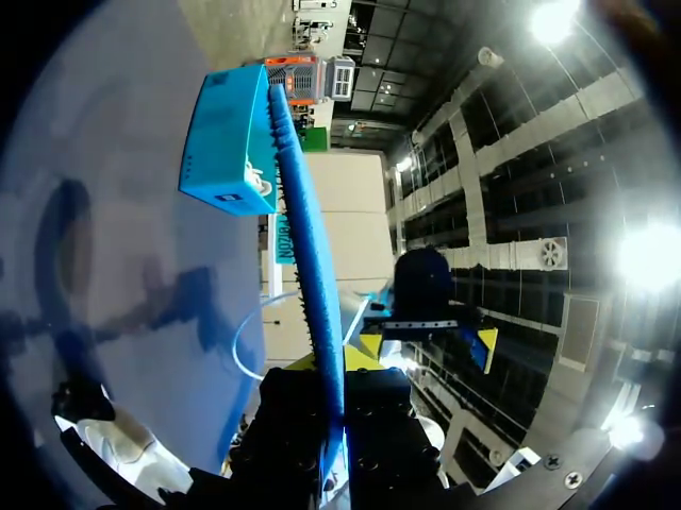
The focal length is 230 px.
Input: Distance between the spot at [149, 219] and the spot at [172, 394] please
Answer in centimeters. Leave out the unit.
Output: 29.6
Input: What distance separates the spot at [172, 394] from the camera in centimeters? Leave out the unit.
Output: 25.7
Input: Out of the spot at [396, 160] and the spot at [249, 260], which one is the farther away?
Output: spot at [396, 160]
Input: Give the depth of the spot at [149, 219] relative to the camera. Answer in centimeters. Leave out the unit.
Output: 25.1
Input: Would you say the spot at [217, 238] lies more than 100 cm from where the camera is? True or false?
Output: False
Input: what is distance of the spot at [465, 111] to the camera
Answer in centimeters. Leave out the unit.
Output: 464.9
Input: Between the spot at [470, 116] and the spot at [217, 238], what's the distance in centimeters? Leave out the unit.
Output: 708.8
Input: Distance of the spot at [470, 116] from the lens in centimeters? Leave out the unit.
Output: 463.6
